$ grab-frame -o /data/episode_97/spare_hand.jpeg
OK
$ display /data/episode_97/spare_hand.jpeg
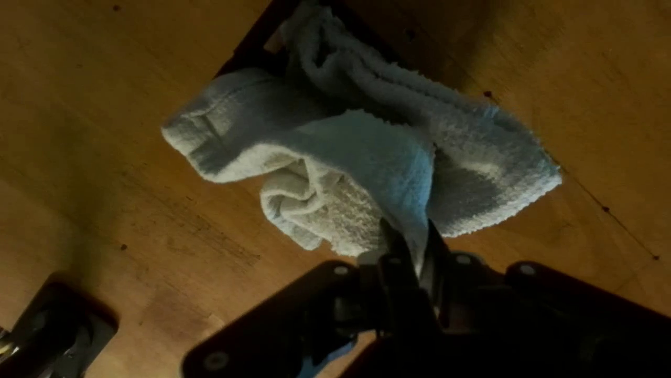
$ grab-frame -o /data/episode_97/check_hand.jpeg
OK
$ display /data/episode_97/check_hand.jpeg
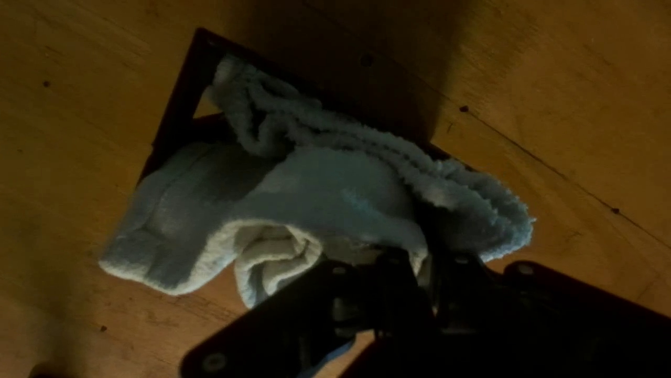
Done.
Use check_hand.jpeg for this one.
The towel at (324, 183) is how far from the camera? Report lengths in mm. That's 144 millimetres.
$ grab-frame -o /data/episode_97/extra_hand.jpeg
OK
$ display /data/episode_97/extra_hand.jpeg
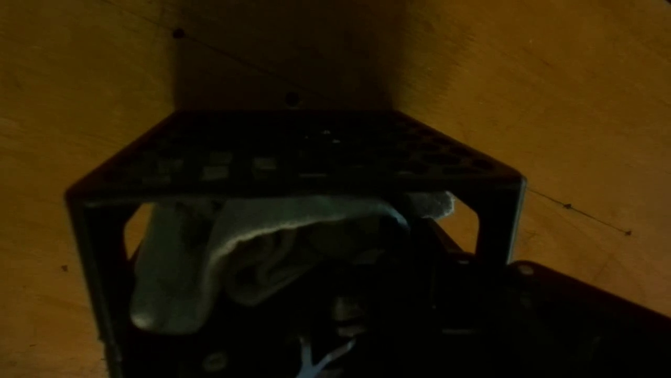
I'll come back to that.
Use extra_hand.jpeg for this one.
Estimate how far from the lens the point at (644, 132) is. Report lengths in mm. That's 279 millimetres.
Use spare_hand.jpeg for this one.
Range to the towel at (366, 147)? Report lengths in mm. About 155 millimetres from the camera.
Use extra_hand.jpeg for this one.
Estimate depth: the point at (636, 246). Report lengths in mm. The depth is 322 millimetres.
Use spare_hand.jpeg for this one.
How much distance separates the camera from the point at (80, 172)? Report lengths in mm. I'd estimate 332 millimetres.
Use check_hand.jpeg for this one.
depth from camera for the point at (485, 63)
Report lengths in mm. That's 267 millimetres.
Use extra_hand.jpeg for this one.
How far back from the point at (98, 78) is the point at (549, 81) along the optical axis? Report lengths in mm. I'd say 43 millimetres.
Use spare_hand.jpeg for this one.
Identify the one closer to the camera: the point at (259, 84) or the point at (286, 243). The closer one is the point at (259, 84).
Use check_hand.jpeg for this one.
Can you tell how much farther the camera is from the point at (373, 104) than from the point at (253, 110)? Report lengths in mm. Estimated 99 millimetres.
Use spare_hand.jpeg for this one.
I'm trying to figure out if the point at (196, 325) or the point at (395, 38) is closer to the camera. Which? The point at (395, 38) is closer to the camera.
